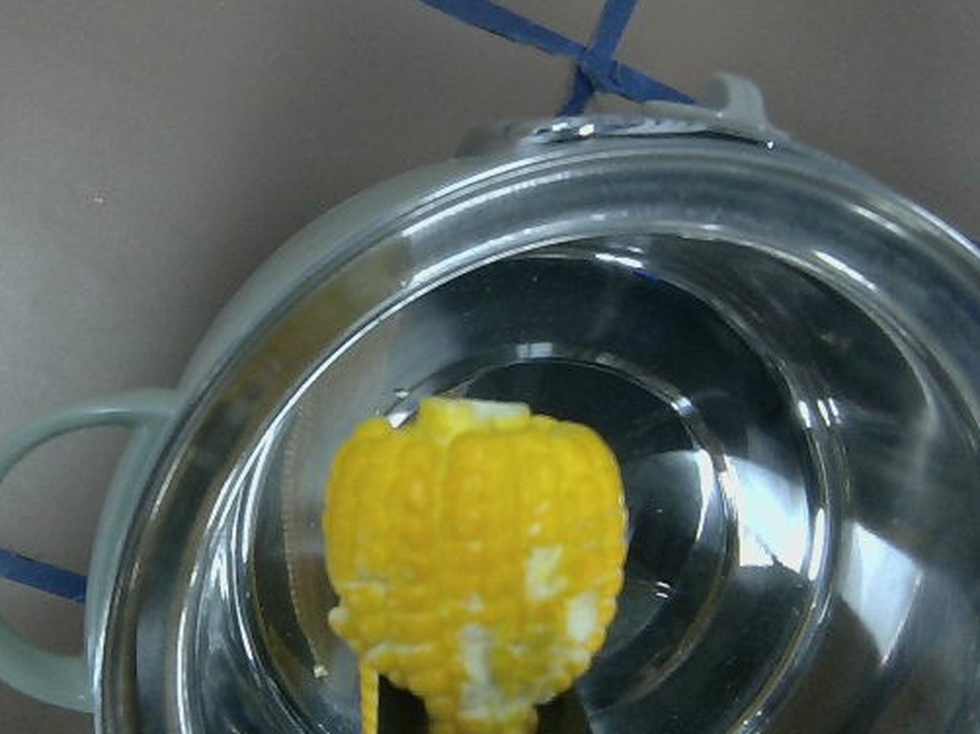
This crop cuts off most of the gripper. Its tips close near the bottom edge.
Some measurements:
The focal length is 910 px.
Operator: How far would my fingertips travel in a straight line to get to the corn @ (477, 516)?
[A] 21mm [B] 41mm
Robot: B
